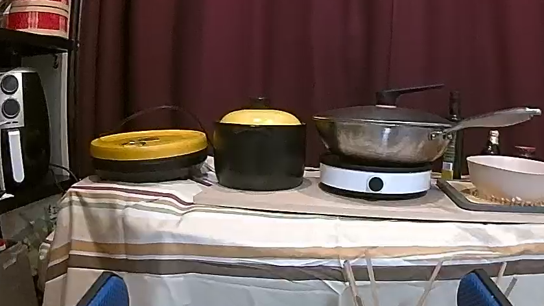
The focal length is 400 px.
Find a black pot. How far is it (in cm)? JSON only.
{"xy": [259, 144], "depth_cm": 84.0}
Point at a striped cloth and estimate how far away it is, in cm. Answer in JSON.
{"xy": [223, 284], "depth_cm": 70.9}
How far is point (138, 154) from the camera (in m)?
0.814
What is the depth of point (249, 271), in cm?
69.8
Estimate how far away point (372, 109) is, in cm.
80.0
